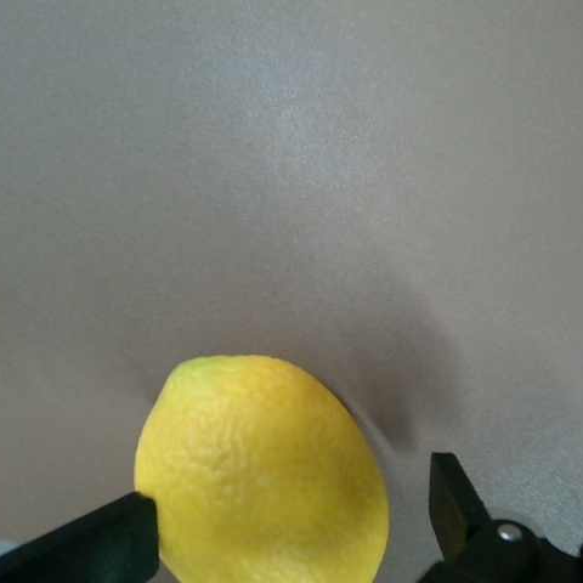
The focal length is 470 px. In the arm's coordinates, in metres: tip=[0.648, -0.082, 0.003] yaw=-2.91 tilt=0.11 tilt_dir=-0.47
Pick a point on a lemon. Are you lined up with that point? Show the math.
Lemon: at (264, 468)
Spot straight below the gripper: (292, 474)
Gap right in the image ≈ -0.001 m
Gap up in the image ≈ 0.017 m
Image right, in the arm's axes = (cos(yaw), sin(yaw)) = (cos(-2.91), sin(-2.91)) = (-0.973, -0.230)
Image up, in the arm's axes = (-sin(yaw), cos(yaw)) = (0.230, -0.973)
Move = gap right * image right + gap up * image up = -0.001 * (-0.973, -0.230) + 0.017 * (0.230, -0.973) = (0.005, -0.016) m
New position = tip + move = (0.648, -0.082) + (0.005, -0.016) = (0.653, -0.098) m
Length of the move = sqrt(0.005^2 + (-0.016)^2) = 0.017 m
Lined up (within 0.02 m)? 0.017 < 0.02, so yes
